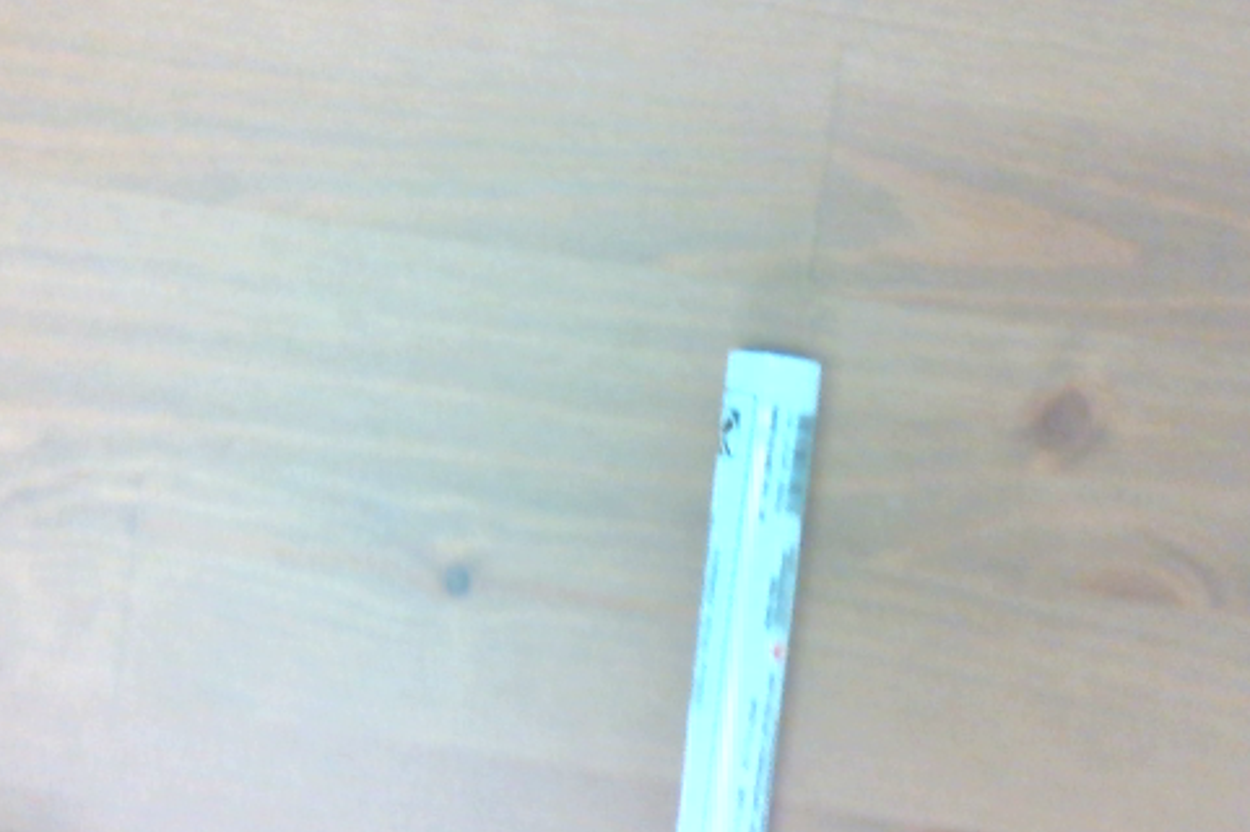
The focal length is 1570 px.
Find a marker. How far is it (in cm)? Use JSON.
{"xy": [741, 698], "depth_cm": 27.4}
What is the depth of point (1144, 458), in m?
0.285
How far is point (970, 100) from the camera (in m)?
0.284
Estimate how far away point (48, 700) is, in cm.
29.4
